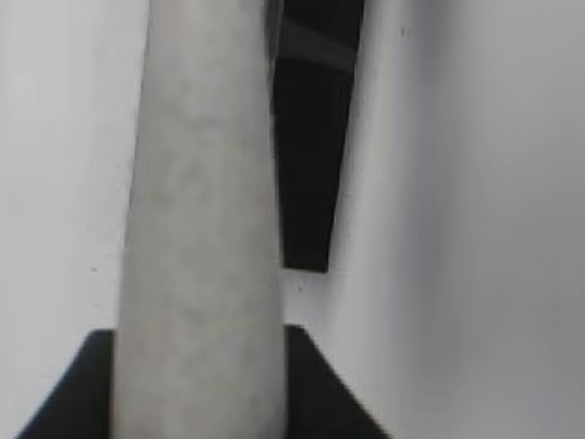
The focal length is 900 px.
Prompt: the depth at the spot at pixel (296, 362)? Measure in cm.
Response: 10.6 cm

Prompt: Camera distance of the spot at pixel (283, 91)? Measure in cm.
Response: 33.4 cm

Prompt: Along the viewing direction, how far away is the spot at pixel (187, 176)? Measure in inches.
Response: 3.6 in

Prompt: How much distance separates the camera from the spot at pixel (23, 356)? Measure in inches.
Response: 14.0 in

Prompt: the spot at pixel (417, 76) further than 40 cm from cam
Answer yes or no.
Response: no

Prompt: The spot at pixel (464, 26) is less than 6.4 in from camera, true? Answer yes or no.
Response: no

